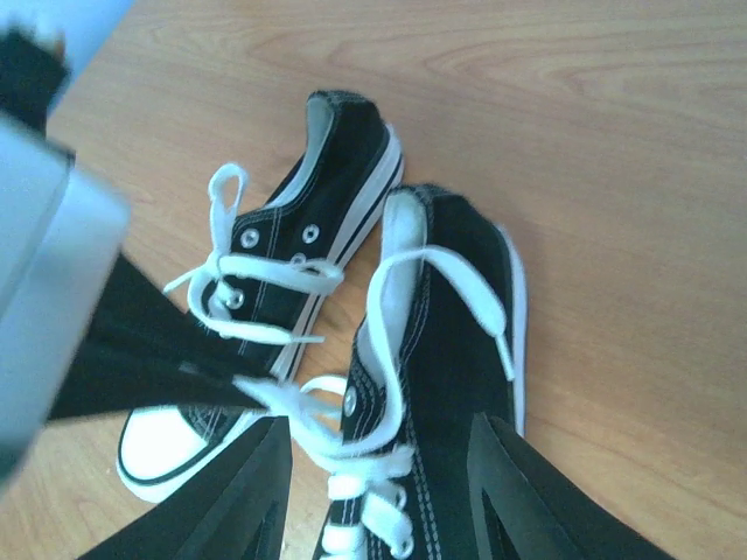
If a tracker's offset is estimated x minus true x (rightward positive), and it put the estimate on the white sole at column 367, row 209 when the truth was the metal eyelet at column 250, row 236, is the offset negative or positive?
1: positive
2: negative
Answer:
1
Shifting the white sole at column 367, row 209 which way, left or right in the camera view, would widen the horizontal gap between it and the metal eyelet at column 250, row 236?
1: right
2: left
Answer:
1
